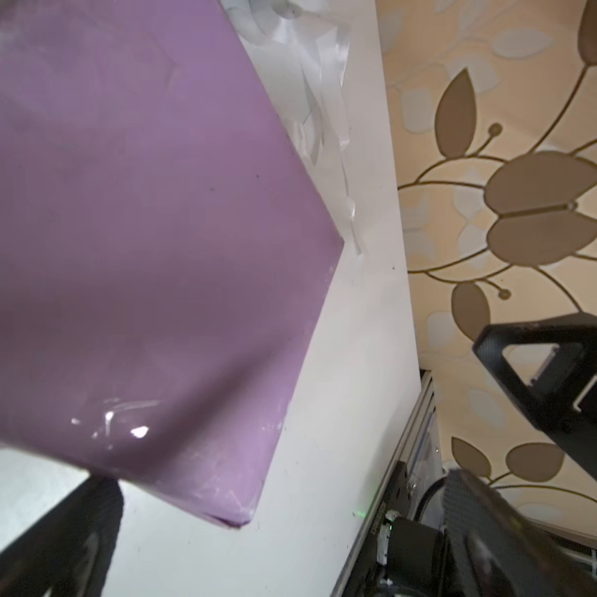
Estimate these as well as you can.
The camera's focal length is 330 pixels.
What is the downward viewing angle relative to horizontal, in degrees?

34 deg.

